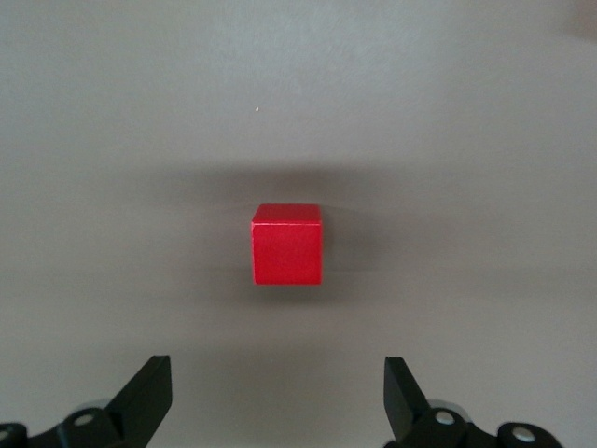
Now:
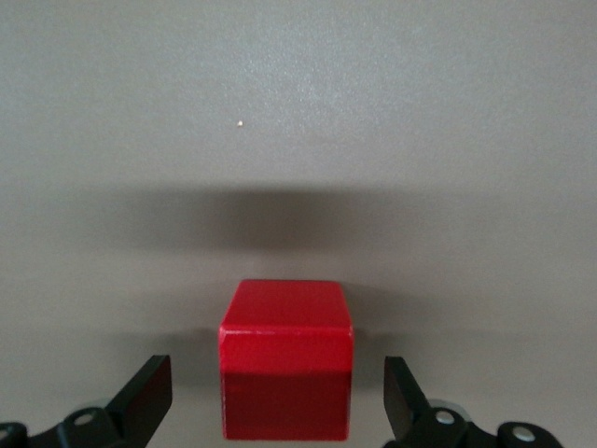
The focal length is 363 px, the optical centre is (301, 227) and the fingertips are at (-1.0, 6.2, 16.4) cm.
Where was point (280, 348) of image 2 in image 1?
[283, 232]
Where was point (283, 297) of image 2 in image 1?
[285, 210]
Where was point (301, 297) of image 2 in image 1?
[296, 211]
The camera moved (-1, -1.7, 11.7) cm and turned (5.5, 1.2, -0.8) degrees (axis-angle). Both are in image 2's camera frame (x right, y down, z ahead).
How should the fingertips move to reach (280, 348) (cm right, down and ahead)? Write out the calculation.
Match in image 1: (283, 232)
Lens distortion: small
With the camera's turn undone = (283, 232) rotated by (-5.5, -1.2, 0.8) degrees = (275, 267)
Disparity in y = 267 - 348 = -81 px
Pixels from centre = 267 - 227 = 40 px
Depth = (focal length · move down - pixels from centre · move ahead) / disparity = (363 · (-1.7) - 40 · 11.7) / (-81) = (-617.1 - 468) / (-81) = -1085.1 / (-81) = 13.4 cm
Right of the camera = (x - centre x) · depth / focal length = (280 - 301) · 13.4 / 363 = -0.8 cm
Down from the camera = (y - centre y) · depth / focal length = (348 - 227) · 13.4 / 363 = 4.5 cm
Offset = (right, down, depth) - fingertips = (-0.8, 4.5, 13.4) - (-1.0, 6.2, 16.4) = (0.2, -1.7, -3.0) cm
Is that point where the fingertips would close? no
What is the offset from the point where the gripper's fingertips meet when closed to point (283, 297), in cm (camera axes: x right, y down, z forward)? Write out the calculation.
Match in image 1: (285, 210)
Lens distortion: small
With the camera's turn undone = (285, 210) rotated by (-5.5, -1.2, 0.8) degrees = (277, 245)
Disparity in y = 245 - 297 = -52 px
Pixels from centre = 245 - 227 = 18 px
Depth = (focal length · move down - pixels from centre · move ahead) / disparity = (363 · (-1.7) - 18 · 11.7) / (-52) = (-617.1 - 210.6) / (-52) = -827.7 / (-52) = 15.9 cm
Right of the camera = (x - centre x) · depth / focal length = (283 - 301) · 15.9 / 363 = -0.8 cm
Down from the camera = (y - centre y) · depth / focal length = (297 - 227) · 15.9 / 363 = 3.1 cm
Offset = (right, down, depth) - fingertips = (-0.8, 3.1, 15.9) - (-1.0, 6.2, 16.4) = (0.2, -3.1, -0.5) cm
Is that point where the fingertips would close? no
